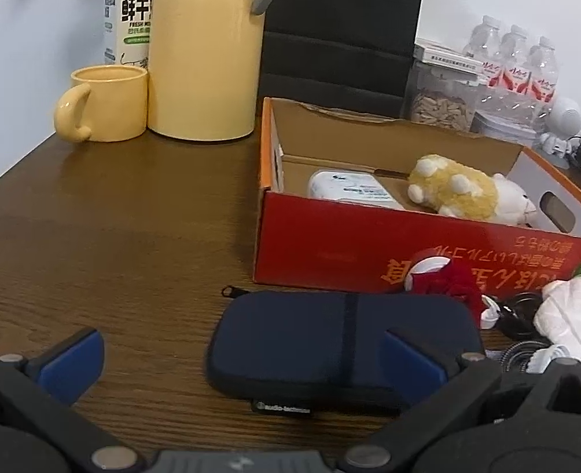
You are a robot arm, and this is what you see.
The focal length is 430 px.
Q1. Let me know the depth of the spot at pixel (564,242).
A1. Roughly 28.5 centimetres from the viewpoint.

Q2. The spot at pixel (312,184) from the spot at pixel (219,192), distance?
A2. It's about 9.6 centimetres.

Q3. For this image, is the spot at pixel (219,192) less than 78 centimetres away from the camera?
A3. yes

